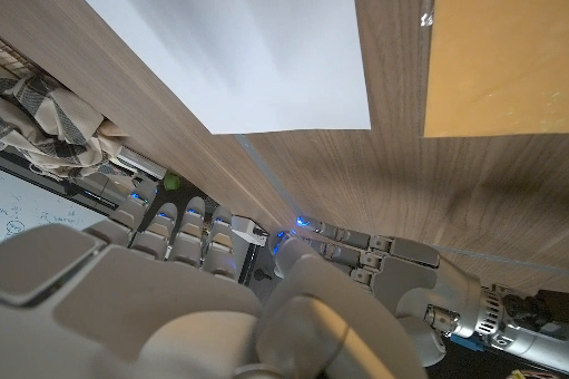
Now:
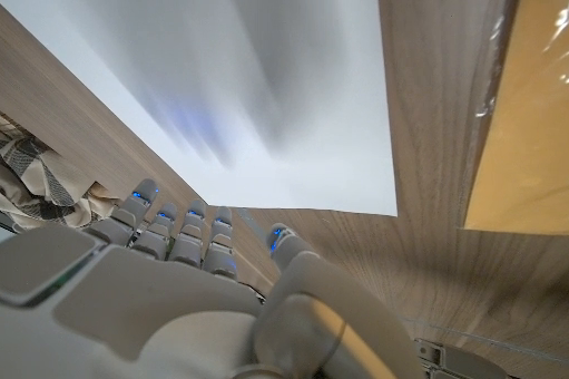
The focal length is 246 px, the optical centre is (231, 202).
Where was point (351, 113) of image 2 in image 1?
[328, 29]
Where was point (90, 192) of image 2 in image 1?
[99, 131]
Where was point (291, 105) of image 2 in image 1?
[279, 24]
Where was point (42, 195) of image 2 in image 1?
[56, 134]
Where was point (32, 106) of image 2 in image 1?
[45, 38]
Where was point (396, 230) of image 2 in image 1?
[372, 144]
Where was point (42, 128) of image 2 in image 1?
[54, 62]
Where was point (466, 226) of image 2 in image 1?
[425, 135]
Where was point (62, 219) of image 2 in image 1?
[76, 157]
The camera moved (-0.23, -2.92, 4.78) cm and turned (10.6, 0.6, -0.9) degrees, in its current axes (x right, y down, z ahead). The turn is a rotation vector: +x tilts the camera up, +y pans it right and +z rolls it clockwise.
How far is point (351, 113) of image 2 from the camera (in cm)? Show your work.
Match in image 1: (328, 29)
Lens distortion: small, but non-square pixels can throw off triangulation
Depth ≈ 14.6 cm
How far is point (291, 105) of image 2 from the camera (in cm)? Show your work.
Match in image 1: (279, 24)
Lens distortion: small, but non-square pixels can throw off triangulation
Depth ≈ 15.7 cm
